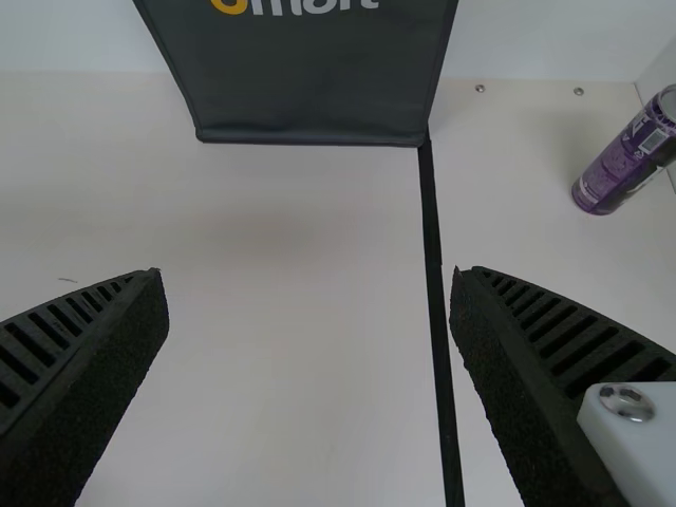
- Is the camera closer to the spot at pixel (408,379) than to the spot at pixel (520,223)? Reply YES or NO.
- YES
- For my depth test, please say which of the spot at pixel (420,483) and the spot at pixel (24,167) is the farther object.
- the spot at pixel (24,167)
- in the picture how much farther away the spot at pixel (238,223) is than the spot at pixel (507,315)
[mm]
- 393 mm
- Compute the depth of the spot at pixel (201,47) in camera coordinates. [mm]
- 411 mm
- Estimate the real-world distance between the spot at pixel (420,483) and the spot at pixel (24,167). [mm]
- 576 mm
